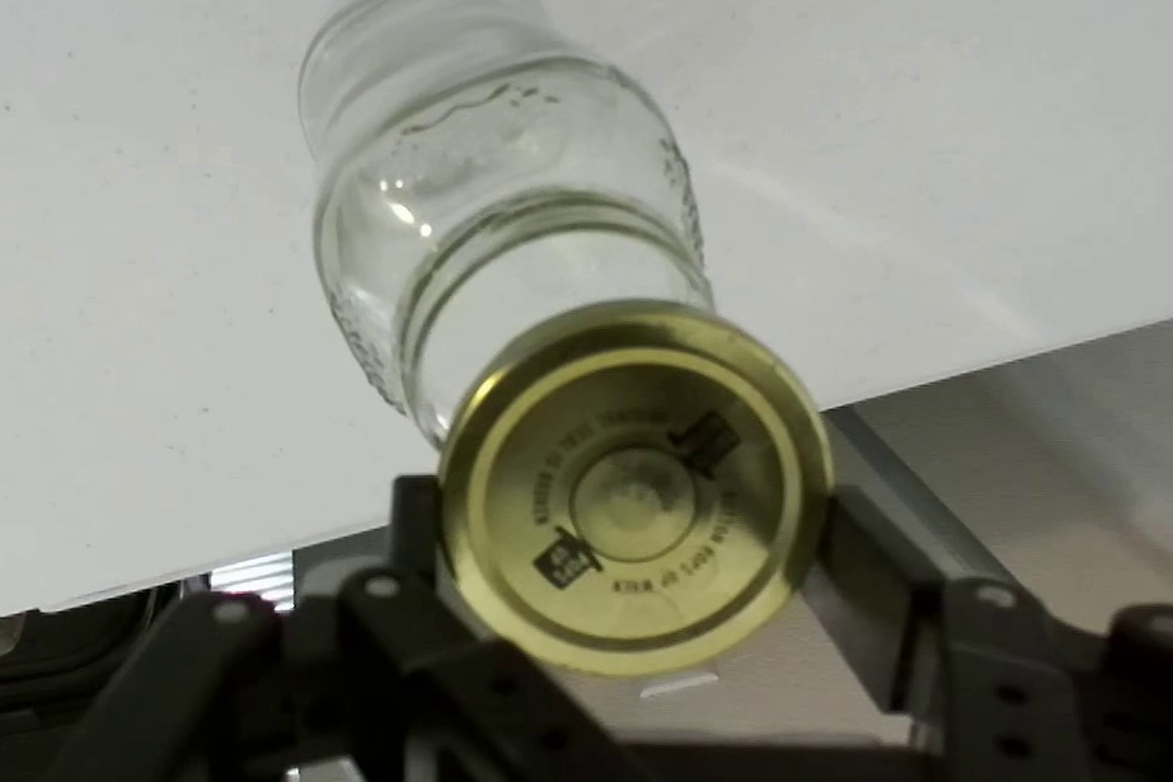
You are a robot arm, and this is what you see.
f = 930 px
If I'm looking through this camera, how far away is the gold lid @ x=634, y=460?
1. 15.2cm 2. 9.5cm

1

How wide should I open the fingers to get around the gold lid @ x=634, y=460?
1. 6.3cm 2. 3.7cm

1

